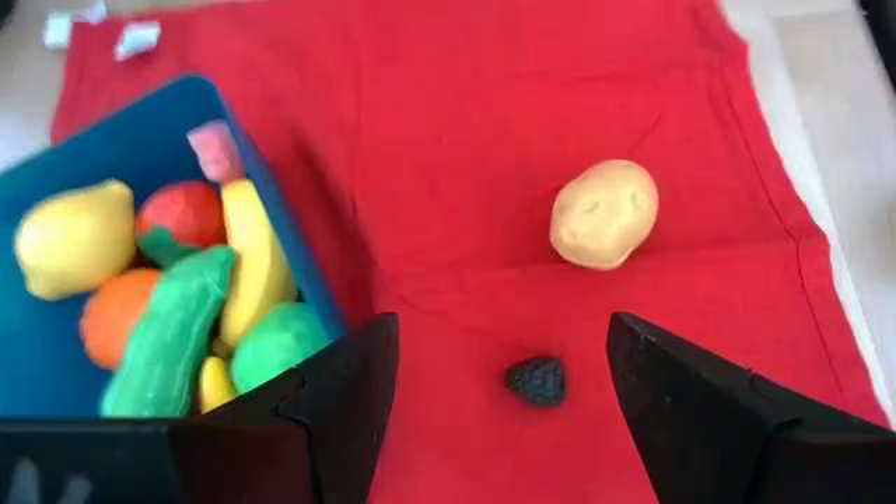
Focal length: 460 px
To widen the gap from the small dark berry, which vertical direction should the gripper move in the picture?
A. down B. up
B
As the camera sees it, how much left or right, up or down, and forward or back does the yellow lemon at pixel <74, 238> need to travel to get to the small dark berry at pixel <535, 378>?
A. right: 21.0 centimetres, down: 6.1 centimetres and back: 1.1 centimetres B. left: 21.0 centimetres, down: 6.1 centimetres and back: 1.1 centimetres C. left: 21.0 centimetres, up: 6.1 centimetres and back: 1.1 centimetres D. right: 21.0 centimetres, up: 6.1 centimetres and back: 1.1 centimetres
A
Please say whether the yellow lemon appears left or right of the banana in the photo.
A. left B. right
A
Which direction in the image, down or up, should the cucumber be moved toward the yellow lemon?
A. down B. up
B
